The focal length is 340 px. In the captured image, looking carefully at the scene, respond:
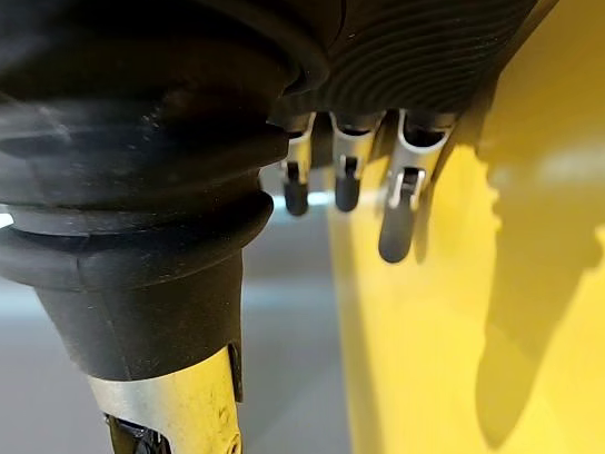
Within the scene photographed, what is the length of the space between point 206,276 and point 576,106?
10.8cm

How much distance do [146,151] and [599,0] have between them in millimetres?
113

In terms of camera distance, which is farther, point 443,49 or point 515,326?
point 515,326

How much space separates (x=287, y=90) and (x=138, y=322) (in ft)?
0.19

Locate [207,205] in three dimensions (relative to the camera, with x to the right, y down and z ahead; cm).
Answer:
(-1.7, -0.4, 6.1)

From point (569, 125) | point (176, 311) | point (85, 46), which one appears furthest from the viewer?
point (569, 125)

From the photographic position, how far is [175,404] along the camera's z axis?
0.07 metres

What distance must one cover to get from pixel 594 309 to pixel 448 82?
7.5 cm

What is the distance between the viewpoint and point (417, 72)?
0.09 meters

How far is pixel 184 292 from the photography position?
6.4cm

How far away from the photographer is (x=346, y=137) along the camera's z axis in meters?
0.15

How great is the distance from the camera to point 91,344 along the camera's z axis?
6.4 centimetres

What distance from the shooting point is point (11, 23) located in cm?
3.9

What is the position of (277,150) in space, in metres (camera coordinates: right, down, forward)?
(-0.005, -0.015, 0.070)

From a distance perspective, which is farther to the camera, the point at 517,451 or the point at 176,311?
the point at 517,451

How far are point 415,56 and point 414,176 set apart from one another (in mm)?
71

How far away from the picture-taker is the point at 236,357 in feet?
0.28

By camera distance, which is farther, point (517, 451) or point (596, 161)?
point (517, 451)

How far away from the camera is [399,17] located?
6.9 centimetres

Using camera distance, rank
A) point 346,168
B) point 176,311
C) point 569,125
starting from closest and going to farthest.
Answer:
1. point 176,311
2. point 569,125
3. point 346,168

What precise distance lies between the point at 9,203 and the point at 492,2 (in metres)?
0.10

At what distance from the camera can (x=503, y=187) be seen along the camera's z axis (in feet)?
0.41

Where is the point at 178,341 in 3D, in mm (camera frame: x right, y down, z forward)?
(-26, 24, 68)
